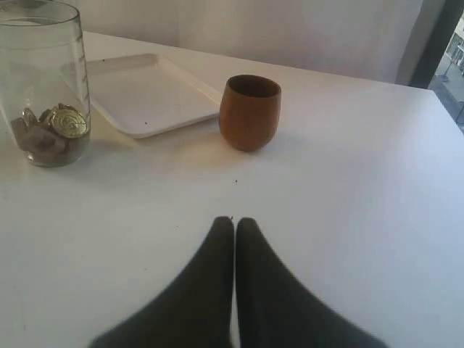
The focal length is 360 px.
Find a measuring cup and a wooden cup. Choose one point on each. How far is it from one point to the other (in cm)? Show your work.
Measuring cup: pixel (43, 80), depth ~ 32.1 cm
Wooden cup: pixel (250, 112), depth ~ 40.1 cm
Difference across the image ~ 19.0 cm
Depth difference = 40.1 - 32.1 = 8.0 cm
Distance = sqrt(difference across the image**2 + depth difference**2) = sqrt(19.0**2 + 8.0**2) = 20.6 cm
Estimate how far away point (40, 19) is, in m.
0.33
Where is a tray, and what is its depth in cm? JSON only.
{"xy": [141, 90], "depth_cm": 54.8}
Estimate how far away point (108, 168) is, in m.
0.39
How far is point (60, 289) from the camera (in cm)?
26.8
